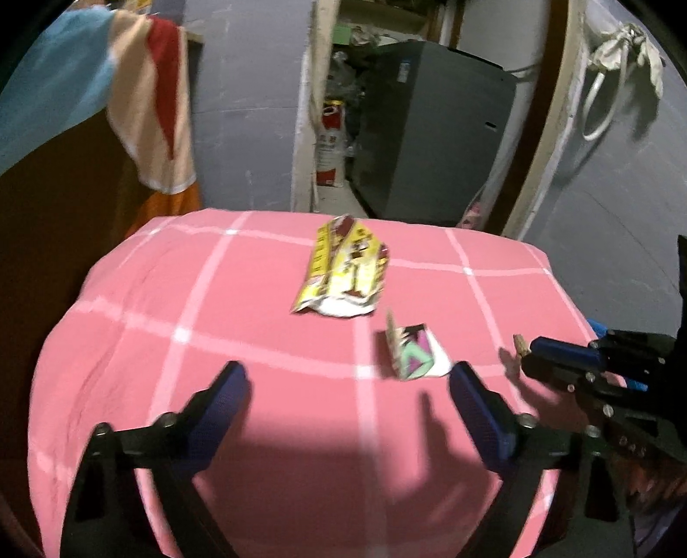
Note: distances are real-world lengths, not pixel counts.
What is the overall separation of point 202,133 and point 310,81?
0.242m

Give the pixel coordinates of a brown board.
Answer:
(53, 224)

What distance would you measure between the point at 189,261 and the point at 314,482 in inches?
6.27

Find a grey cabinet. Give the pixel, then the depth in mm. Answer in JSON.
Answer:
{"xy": [431, 128], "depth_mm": 842}

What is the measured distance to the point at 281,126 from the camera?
476 mm

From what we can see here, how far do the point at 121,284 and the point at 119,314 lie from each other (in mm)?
25

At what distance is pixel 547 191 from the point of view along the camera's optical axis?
0.654m

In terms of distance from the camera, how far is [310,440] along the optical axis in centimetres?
11.0

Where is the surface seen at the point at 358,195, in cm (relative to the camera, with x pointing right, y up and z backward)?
(7.9, 44.8, -138.8)

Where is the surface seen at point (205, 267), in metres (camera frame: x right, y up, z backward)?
(-0.095, 0.009, -0.167)

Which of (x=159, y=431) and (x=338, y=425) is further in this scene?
(x=338, y=425)

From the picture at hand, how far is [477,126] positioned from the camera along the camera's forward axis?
0.856 meters

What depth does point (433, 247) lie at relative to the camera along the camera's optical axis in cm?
24.9

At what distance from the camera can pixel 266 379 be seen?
0.128 meters

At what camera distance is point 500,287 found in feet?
0.718

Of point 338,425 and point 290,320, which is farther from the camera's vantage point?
point 290,320

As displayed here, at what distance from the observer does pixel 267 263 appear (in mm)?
185

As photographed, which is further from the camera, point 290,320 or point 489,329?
point 489,329

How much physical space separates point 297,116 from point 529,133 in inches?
28.83
